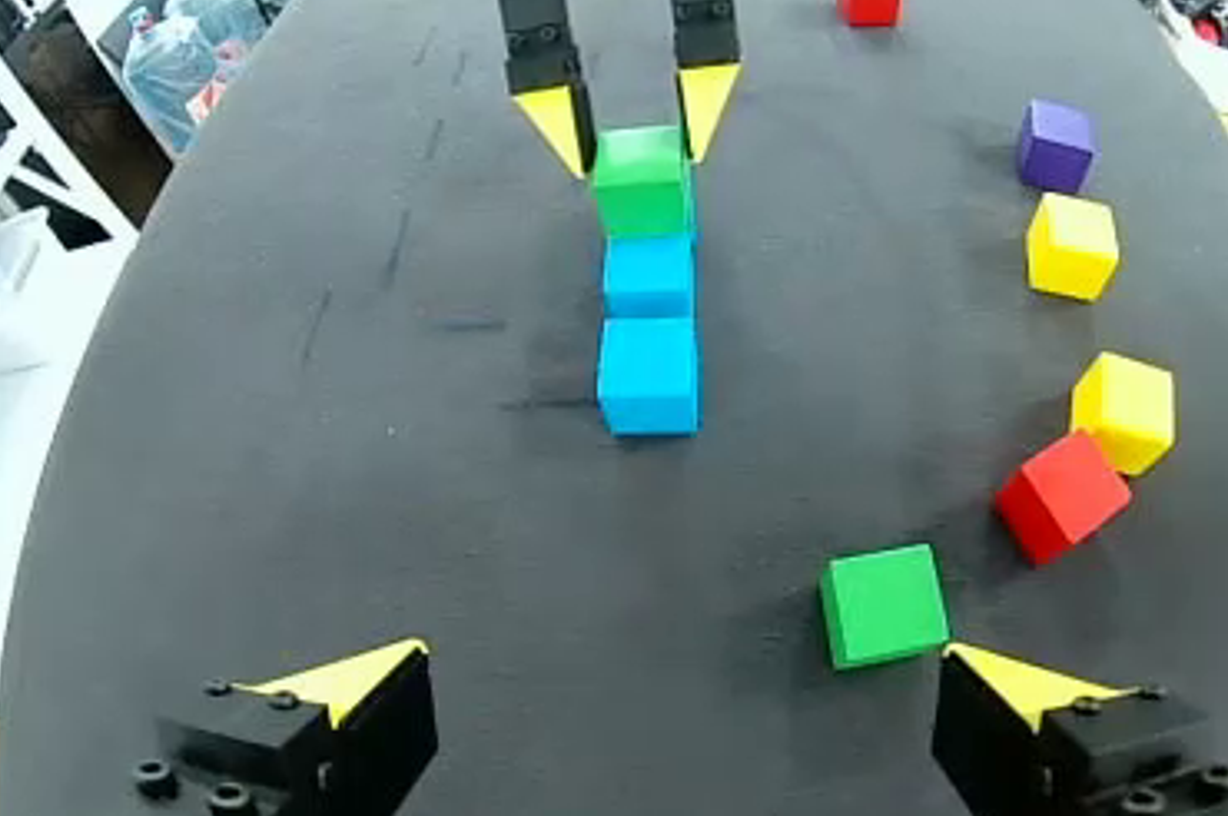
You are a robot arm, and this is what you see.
1. Grasp planning: width of the resting blue cube at 645,353 in metres? Just the number.
0.032
2. which of the red cube at 1067,492 and the resting blue cube at 645,353 does the camera see from farther away
resting blue cube
3. Find the distance between the purple cube at 1060,134 and the camera. [metres] Just the number.
0.265
4. Work out how far the green cube at 884,598 is from the camera's viewpoint. [metres] Just the number.
0.186
